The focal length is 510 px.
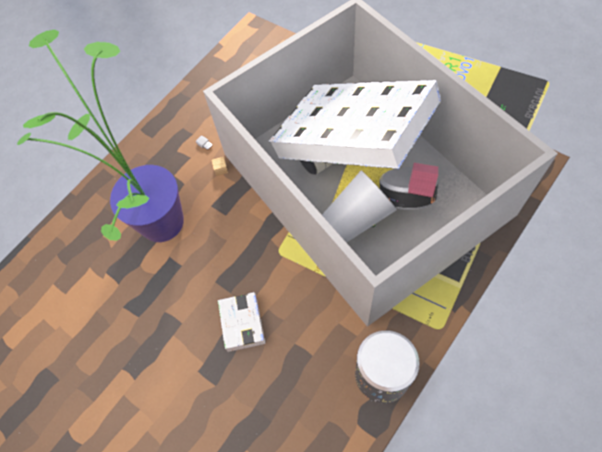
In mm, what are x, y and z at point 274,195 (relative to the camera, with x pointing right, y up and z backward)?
(-40, 47, -783)

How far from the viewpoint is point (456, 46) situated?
6.903 ft

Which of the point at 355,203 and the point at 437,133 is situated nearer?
the point at 355,203

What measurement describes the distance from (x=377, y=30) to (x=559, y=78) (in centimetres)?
145.0

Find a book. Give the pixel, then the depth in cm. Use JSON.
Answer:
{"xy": [357, 123], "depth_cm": 75.3}

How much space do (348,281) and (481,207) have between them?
0.636 ft

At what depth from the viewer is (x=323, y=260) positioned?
76.0cm

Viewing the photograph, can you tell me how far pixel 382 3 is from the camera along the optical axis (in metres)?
2.246

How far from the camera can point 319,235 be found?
0.698 meters

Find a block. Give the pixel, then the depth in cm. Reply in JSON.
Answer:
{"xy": [423, 179], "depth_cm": 71.8}

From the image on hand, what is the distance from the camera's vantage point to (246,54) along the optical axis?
1038mm

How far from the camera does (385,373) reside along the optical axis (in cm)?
63.4

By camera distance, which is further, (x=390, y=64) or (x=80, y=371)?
(x=390, y=64)

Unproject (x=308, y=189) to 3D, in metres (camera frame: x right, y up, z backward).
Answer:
(0.013, 0.063, -0.882)

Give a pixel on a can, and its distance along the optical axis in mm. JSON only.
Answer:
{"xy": [400, 192], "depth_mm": 757}

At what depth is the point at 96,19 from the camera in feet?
7.692

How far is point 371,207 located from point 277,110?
0.924ft

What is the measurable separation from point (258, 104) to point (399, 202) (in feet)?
0.970

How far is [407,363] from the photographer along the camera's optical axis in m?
0.638

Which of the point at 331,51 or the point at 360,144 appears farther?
the point at 331,51
